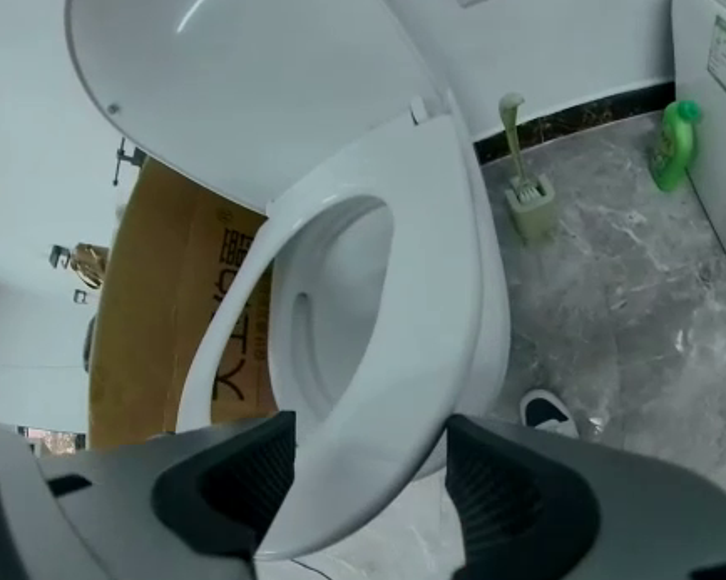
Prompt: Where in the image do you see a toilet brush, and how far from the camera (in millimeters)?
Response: [526, 199], 452 mm

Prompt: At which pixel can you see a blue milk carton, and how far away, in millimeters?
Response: I can't find the blue milk carton in this picture.

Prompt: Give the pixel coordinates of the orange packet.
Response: This image doesn't seem to have an orange packet in it.

